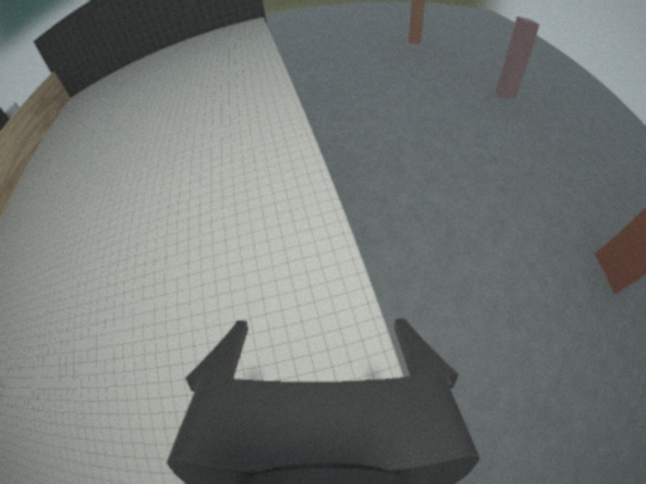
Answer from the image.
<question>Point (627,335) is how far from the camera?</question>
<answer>782 mm</answer>
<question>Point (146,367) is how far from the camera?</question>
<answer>259 mm</answer>
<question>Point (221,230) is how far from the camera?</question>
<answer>343 mm</answer>
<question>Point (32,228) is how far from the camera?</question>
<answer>398 mm</answer>
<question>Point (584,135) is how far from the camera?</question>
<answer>1500 mm</answer>
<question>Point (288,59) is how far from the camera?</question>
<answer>2147 mm</answer>
